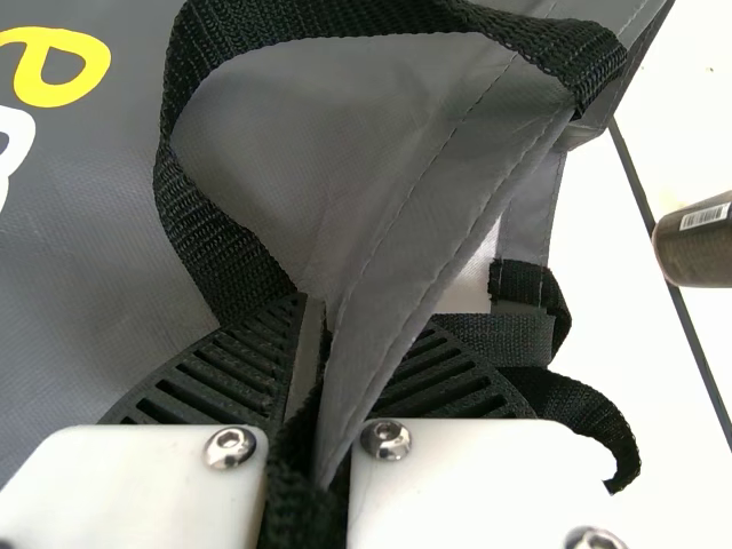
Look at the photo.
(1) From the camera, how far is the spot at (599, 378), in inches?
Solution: 15.8
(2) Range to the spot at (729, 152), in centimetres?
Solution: 54.4
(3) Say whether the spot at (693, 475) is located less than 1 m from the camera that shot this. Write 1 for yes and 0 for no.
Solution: 1
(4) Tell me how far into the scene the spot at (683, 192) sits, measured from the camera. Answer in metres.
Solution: 0.501
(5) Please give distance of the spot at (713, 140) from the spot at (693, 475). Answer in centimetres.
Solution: 39.6
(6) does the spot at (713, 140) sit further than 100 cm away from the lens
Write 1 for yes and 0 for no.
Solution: 0
